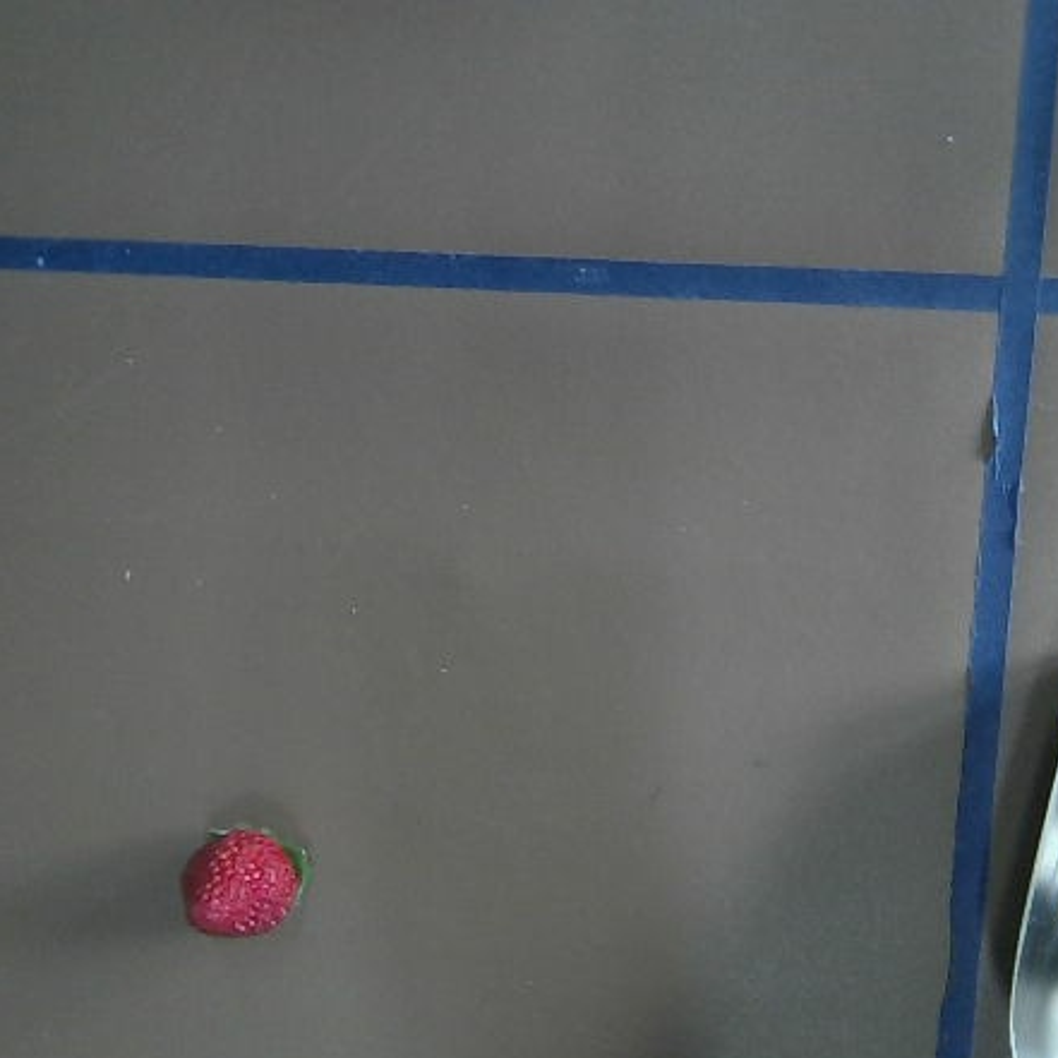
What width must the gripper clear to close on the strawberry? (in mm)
32 millimeters

